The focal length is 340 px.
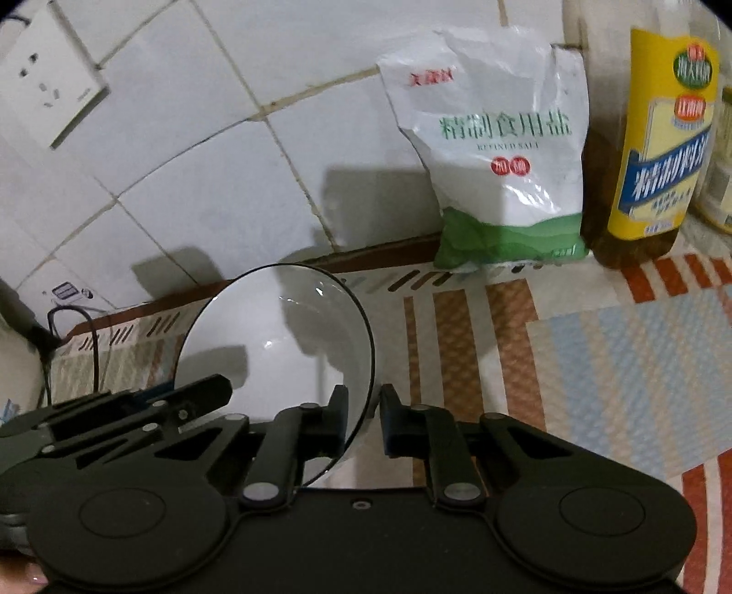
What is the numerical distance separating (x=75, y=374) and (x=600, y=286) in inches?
21.94

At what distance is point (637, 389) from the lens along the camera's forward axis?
0.141 metres

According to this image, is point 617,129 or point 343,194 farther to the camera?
point 343,194

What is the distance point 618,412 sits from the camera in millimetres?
141

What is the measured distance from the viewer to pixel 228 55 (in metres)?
0.136

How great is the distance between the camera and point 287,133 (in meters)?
0.184

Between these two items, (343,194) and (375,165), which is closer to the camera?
(375,165)

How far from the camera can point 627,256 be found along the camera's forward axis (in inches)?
6.68

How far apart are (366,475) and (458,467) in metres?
0.124

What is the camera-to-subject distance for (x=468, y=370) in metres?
0.185

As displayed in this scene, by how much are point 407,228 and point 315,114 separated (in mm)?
112

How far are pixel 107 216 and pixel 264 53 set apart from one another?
199mm

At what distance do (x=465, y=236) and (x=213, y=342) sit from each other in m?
0.158

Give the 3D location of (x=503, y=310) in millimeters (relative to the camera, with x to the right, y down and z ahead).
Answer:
(86, -4, 196)

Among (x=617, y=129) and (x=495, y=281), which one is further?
(x=495, y=281)

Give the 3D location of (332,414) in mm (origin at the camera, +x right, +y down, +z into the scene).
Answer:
(-9, 30, 101)

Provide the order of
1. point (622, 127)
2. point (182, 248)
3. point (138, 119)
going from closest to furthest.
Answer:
point (622, 127) < point (138, 119) < point (182, 248)

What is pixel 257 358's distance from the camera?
187 mm

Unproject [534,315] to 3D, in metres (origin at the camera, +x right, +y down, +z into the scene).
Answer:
(0.104, 0.000, 0.187)

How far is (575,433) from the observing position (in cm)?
14.5

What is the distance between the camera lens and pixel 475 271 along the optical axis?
21.6cm

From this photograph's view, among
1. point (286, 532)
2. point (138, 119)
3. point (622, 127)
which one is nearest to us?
point (286, 532)

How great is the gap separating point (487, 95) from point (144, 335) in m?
0.363
